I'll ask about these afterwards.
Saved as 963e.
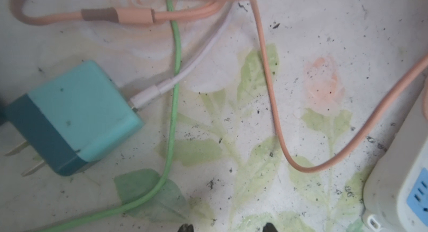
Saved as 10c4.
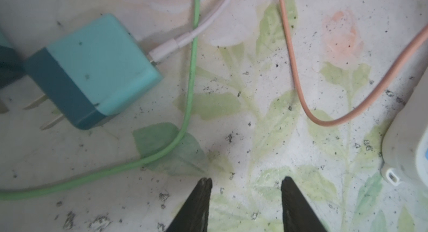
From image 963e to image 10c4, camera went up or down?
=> down
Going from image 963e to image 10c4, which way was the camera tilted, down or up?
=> down
